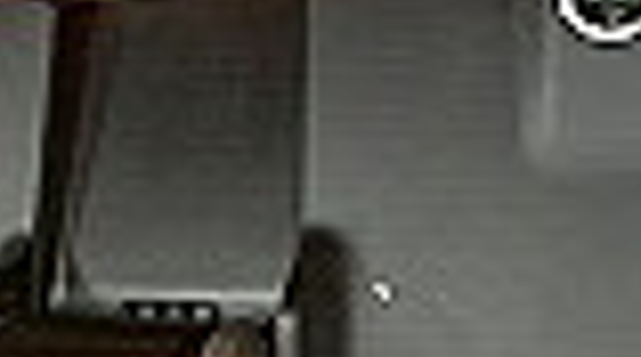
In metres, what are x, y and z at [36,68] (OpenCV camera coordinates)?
(-0.200, -0.077, 0.515)

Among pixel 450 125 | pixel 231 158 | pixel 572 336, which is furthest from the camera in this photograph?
pixel 231 158

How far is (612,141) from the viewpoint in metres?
0.398

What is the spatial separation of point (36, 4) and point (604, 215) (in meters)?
0.403

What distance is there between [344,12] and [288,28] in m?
0.054

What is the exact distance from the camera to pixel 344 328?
39.9 centimetres

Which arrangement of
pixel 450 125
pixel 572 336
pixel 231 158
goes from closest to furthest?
pixel 572 336 → pixel 450 125 → pixel 231 158

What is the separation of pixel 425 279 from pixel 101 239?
22.7 centimetres

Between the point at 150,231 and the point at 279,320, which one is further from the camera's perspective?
the point at 150,231

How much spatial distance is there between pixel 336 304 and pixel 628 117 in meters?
0.183

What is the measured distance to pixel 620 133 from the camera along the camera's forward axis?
0.398m

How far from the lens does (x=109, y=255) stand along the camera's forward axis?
488 millimetres

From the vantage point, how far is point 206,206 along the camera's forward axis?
476 mm

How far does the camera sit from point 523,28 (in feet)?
1.380

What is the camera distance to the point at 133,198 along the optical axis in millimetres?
494

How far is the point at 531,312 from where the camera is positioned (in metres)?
0.386

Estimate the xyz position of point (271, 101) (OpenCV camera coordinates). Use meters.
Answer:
(-0.032, -0.049, 0.480)

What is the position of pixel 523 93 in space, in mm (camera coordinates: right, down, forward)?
(110, -46, 413)

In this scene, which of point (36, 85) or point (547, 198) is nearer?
point (547, 198)

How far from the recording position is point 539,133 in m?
0.407

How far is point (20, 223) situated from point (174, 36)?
0.550 feet

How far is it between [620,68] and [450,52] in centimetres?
9.0

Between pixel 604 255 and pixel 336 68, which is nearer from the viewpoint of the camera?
pixel 604 255
